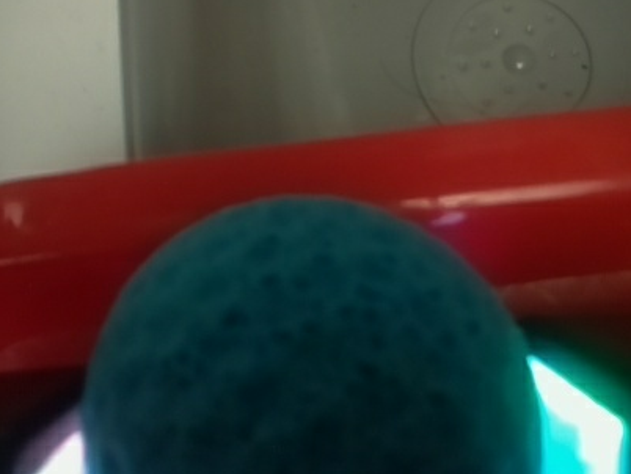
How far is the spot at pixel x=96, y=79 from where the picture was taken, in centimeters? 7.7 centimeters
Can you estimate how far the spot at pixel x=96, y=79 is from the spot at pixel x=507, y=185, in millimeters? 61 millimeters
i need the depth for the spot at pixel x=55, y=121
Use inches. 3.0 inches
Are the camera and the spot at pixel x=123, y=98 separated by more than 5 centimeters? yep
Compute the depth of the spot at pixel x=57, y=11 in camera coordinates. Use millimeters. 79 millimeters
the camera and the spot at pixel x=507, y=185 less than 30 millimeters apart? nope
